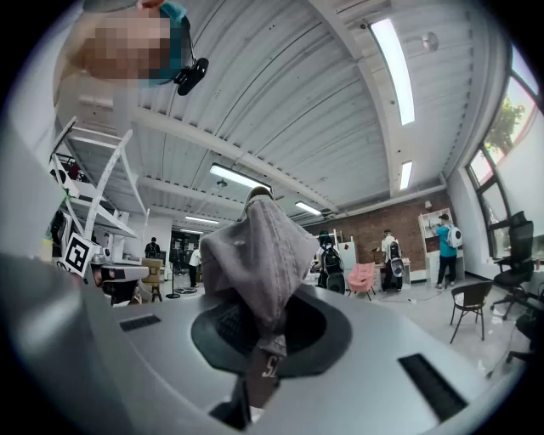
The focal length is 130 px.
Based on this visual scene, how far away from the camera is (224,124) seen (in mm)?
1489

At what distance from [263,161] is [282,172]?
51.6 cm

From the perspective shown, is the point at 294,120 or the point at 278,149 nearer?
the point at 294,120

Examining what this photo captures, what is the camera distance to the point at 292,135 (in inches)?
67.77

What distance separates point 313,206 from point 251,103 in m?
3.658

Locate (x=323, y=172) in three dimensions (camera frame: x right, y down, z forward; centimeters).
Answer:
(105.8, -97.6, 261.4)

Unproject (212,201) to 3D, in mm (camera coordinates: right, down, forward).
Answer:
(-1791, -462, 3494)

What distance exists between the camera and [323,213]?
4.499 m

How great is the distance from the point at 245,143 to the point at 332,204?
11.359ft

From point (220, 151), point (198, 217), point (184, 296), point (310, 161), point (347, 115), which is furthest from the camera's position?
point (198, 217)

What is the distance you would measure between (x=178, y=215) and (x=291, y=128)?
5078mm

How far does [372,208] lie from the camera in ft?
11.732

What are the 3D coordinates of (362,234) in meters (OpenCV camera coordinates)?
(2.908, 0.544, 3.766)

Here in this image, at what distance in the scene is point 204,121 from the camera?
137.9 cm

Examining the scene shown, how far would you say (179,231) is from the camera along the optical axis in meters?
5.081

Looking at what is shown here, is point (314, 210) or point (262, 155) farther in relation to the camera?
point (314, 210)

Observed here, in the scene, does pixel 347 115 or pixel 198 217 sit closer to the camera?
pixel 347 115

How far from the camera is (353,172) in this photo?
98.74 inches

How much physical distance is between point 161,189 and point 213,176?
1455mm

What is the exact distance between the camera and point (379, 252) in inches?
127.12

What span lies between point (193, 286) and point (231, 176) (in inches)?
185.80

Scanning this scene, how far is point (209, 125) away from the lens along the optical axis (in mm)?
1464

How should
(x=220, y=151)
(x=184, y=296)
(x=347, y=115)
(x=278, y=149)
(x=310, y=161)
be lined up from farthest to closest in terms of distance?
(x=184, y=296), (x=310, y=161), (x=278, y=149), (x=220, y=151), (x=347, y=115)
